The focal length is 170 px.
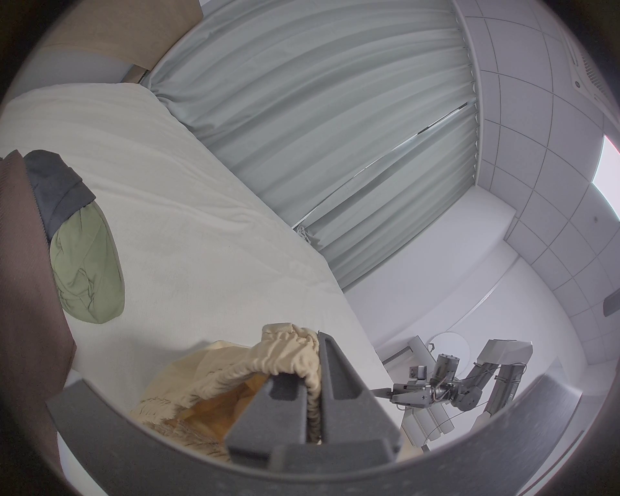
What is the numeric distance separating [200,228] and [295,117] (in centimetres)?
89.7

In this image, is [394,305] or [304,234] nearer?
[304,234]

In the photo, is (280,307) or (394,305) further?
(394,305)

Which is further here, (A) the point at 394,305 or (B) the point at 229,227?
(A) the point at 394,305

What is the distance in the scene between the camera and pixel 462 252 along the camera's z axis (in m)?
1.814

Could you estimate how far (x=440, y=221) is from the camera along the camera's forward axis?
2000 millimetres

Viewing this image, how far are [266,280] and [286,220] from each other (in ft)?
2.974

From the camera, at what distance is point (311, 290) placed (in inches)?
30.33

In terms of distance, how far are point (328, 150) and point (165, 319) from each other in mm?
1205

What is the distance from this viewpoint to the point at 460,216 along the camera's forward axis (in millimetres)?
1891

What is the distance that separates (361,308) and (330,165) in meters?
1.856

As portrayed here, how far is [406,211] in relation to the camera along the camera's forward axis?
168.9 centimetres

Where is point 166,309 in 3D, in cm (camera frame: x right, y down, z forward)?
(-20.9, 9.0, 18.9)

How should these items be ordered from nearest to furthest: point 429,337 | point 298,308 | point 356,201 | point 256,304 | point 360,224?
point 256,304
point 298,308
point 356,201
point 360,224
point 429,337

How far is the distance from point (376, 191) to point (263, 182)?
3.081ft

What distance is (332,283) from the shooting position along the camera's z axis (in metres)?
1.269

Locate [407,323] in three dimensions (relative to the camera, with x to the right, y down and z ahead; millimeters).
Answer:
(1327, 1018, 1958)

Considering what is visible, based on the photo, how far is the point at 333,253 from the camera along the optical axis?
180.1 centimetres

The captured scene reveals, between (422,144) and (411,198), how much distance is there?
567mm

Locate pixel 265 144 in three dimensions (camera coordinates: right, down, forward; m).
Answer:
(-0.268, -0.635, 0.908)

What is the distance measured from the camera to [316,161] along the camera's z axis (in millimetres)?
1075

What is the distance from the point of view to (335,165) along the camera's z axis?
44.64 inches

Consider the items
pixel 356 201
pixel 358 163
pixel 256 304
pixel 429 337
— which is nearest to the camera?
pixel 256 304
